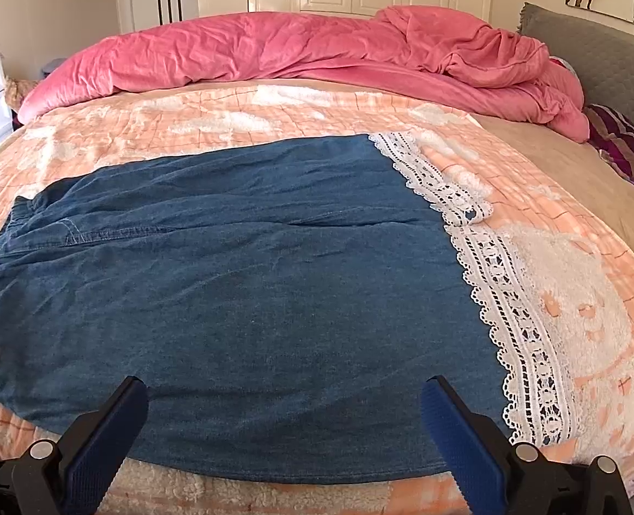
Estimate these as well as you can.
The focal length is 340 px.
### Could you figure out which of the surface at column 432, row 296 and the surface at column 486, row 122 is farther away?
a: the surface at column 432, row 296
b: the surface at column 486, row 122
b

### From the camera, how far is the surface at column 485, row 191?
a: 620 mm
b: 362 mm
b

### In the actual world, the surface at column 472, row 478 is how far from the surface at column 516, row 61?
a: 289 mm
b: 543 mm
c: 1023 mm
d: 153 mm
c

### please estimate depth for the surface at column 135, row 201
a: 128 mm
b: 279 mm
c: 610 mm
b

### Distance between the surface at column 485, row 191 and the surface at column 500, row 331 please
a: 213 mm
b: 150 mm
a

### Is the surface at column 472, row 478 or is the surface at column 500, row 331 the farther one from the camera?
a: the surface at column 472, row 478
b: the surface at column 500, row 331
b

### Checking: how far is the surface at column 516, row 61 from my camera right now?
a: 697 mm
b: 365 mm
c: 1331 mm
a

